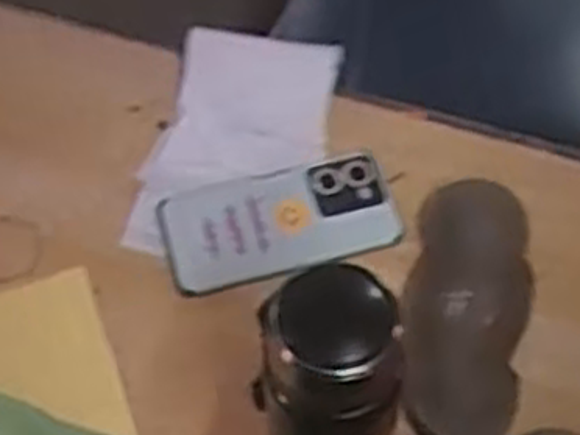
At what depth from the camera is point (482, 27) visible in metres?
1.19

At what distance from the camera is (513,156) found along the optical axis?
0.83m

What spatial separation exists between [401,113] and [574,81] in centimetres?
41.5

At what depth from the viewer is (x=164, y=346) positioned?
769 millimetres

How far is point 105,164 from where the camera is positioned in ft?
2.96

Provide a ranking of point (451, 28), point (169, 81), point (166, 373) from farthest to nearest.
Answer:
point (451, 28), point (169, 81), point (166, 373)

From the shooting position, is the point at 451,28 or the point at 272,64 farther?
the point at 451,28

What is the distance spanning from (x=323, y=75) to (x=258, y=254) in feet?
0.55

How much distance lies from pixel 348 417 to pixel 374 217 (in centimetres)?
28.4

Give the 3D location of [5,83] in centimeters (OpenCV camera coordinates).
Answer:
(-24.1, -11.3, 94.7)

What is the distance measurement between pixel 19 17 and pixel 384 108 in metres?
0.34

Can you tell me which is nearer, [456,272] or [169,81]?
[456,272]

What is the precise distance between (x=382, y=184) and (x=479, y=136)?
90 mm

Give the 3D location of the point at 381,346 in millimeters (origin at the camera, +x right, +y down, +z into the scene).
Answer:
(43, 61, 518)

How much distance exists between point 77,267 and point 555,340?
1.140 ft

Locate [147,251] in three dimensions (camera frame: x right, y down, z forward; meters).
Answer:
(-0.105, 0.025, 0.818)

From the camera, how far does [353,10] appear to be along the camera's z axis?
1.19 metres

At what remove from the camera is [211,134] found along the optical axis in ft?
2.83

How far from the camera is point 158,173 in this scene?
846mm

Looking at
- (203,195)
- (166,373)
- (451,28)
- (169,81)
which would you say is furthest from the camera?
(451,28)

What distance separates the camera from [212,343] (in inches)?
29.51

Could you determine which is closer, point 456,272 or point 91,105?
point 456,272

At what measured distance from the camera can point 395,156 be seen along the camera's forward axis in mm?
815
